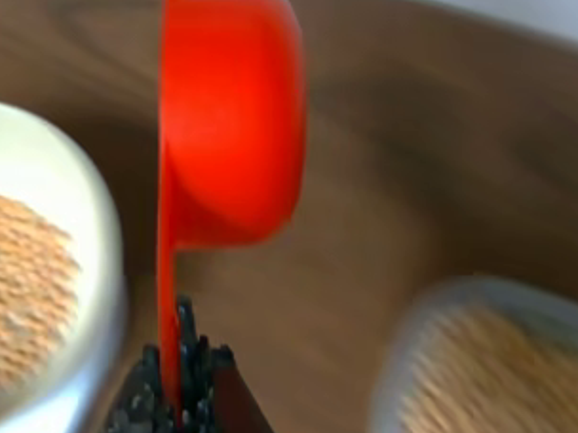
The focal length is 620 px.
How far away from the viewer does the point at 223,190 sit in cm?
10.6

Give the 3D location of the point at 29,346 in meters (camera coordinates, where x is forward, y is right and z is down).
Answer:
(0.303, -0.134, 0.068)

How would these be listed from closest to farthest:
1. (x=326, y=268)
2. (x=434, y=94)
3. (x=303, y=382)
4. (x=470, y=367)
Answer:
(x=470, y=367)
(x=303, y=382)
(x=326, y=268)
(x=434, y=94)

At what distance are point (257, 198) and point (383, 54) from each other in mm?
358

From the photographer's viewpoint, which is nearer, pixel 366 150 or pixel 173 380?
pixel 173 380

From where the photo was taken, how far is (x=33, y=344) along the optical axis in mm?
303

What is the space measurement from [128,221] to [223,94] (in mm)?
289

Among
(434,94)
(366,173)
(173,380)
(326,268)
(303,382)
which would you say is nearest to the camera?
(173,380)

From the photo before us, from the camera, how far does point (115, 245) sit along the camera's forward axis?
0.269 m

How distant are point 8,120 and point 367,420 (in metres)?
0.249

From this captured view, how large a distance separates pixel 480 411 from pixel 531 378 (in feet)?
0.098

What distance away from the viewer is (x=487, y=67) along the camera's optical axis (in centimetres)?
44.8

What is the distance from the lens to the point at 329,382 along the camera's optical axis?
36.0 cm

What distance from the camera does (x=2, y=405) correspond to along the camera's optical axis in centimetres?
29.0

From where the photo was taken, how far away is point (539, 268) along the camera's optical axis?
0.400m

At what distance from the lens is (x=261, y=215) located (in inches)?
4.35

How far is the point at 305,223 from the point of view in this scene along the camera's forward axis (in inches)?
15.43

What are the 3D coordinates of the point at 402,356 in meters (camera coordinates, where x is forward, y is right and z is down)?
(0.301, 0.049, 0.064)

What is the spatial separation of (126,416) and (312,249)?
0.309 m

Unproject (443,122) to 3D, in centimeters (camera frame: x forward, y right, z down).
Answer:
(42.8, 9.8, -6.2)

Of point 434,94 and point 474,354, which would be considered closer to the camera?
point 474,354

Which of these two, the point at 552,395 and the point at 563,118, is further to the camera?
the point at 563,118

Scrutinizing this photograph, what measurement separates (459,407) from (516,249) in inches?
5.03
